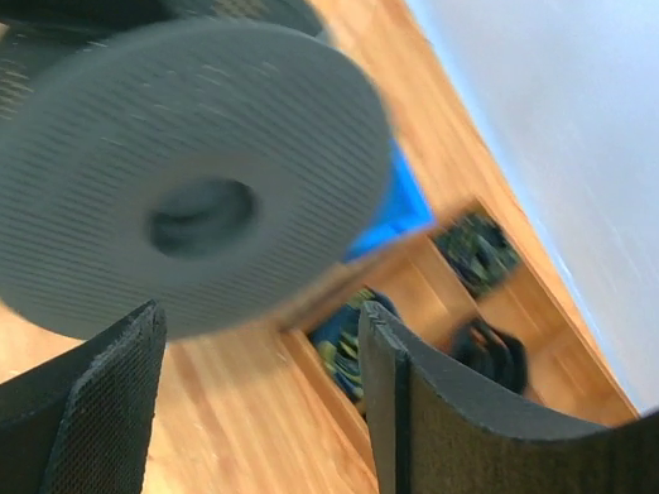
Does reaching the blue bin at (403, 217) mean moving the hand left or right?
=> Right
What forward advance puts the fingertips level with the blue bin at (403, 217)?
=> 25.1 cm
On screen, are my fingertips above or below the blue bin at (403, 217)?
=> Below
